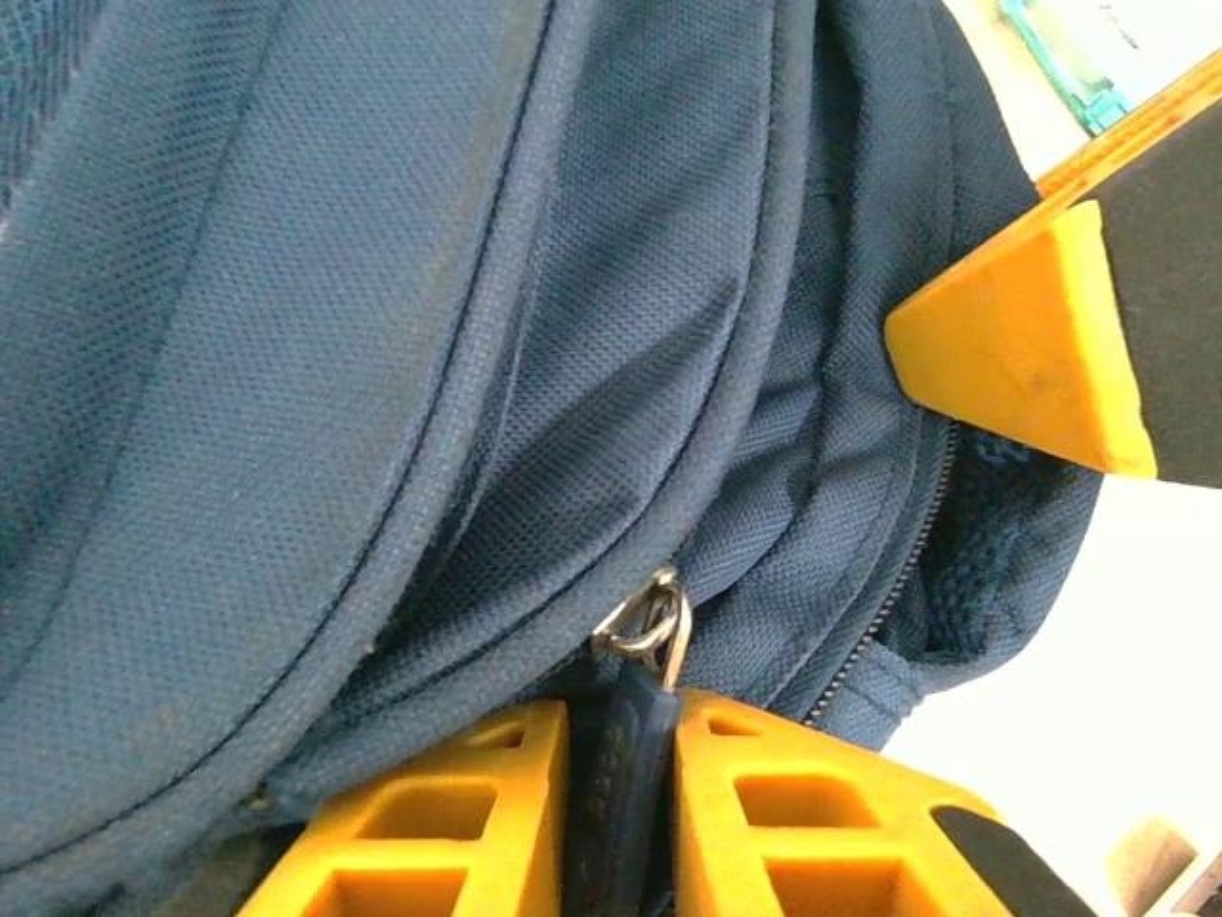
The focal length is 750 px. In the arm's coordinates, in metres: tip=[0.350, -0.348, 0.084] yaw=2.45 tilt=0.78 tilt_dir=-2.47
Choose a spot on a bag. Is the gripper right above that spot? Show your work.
Bag: at (569, 362)
Spot straight below the gripper: (609, 725)
Error right in the image ≈ -0.009 m
Error up in the image ≈ 0.039 m
Image right, in the arm's axes = (cos(yaw), sin(yaw)) = (cos(2.45), sin(2.45)) = (-0.770, 0.638)
Image up, in the arm's axes = (-sin(yaw), cos(yaw)) = (-0.638, -0.770)
Move = error right × image right + error up × image up = -0.009 × (-0.770, 0.638) + 0.039 × (-0.638, -0.770) = (-0.018, -0.036) m
Target = tip + move = (0.350, -0.348) + (-0.018, -0.036) = (0.332, -0.384) m
Length of the move = √((-0.018)² + (-0.036)²) = 0.040 m
Lined up (within 0.02 m)? 0.040 ≥ 0.02, so no
